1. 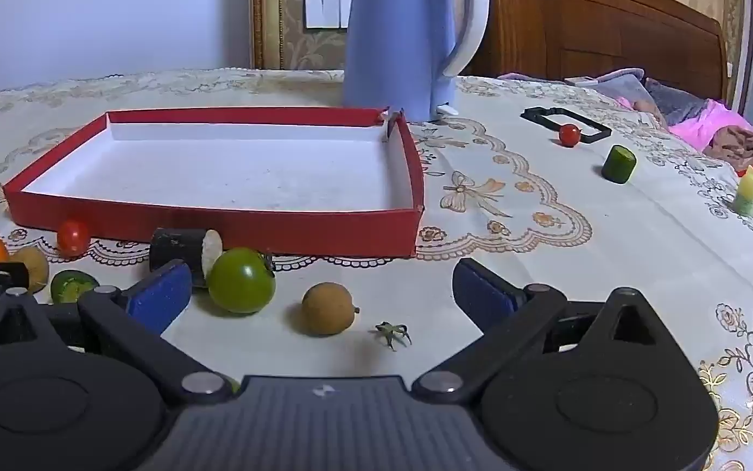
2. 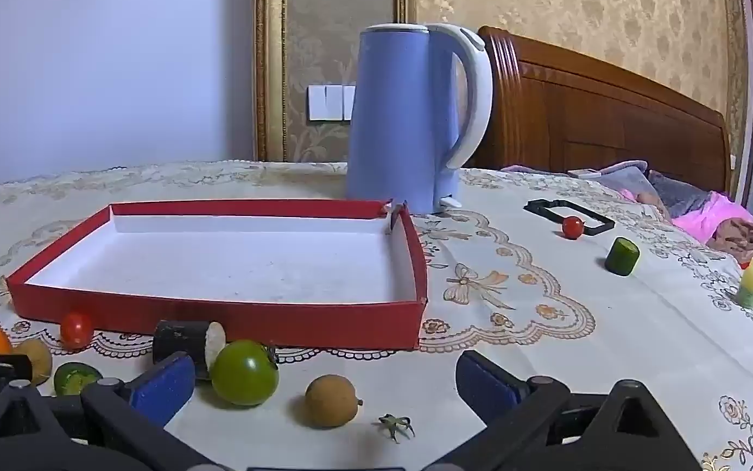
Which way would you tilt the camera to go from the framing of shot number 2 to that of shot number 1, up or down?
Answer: down
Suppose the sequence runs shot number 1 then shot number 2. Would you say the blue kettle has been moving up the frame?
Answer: no
